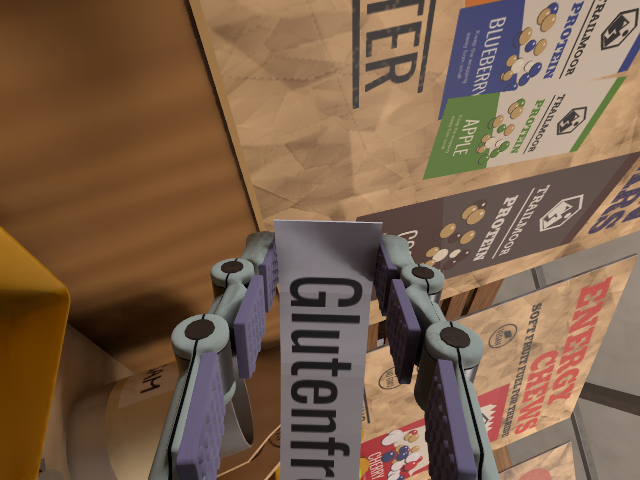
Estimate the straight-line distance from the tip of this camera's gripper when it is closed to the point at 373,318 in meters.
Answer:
0.395

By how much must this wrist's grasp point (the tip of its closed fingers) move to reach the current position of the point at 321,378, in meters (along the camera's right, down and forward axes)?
(-0.002, 0.055, 0.036)

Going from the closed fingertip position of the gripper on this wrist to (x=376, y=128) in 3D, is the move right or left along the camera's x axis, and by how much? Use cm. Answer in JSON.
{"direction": "right", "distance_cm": 4.1}

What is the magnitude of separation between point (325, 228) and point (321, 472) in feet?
0.448

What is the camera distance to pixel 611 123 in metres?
0.363

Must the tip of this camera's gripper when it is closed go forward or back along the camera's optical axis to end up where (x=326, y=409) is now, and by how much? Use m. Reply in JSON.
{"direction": "forward", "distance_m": 0.040}

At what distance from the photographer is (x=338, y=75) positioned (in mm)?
231

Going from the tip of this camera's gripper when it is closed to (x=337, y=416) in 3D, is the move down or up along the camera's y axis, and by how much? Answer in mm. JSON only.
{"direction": "down", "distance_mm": 76}

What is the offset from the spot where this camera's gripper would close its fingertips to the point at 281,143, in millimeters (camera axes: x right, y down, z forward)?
(-31, -85, 115)

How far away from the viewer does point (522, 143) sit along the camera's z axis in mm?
340

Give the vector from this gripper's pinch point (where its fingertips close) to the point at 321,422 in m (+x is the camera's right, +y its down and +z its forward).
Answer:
(-0.002, 0.079, 0.041)

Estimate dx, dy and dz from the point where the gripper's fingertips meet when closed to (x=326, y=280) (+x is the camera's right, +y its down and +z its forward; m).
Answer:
(0.000, 0.003, 0.016)

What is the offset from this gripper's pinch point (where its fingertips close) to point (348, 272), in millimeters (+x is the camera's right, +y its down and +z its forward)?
(10, -1, 12)

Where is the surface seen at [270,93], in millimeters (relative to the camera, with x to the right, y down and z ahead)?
(-32, -95, 225)

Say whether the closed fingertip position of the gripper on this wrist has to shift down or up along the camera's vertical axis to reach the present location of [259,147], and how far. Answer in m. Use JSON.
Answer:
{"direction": "up", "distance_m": 0.082}

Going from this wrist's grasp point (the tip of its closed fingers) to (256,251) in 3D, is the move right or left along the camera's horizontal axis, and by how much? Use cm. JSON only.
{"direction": "left", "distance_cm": 2.7}

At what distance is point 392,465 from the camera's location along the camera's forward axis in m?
0.806

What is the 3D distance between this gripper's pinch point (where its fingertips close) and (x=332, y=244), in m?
0.014

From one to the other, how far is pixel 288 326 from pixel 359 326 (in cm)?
3.4

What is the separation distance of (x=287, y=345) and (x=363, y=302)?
0.043 meters
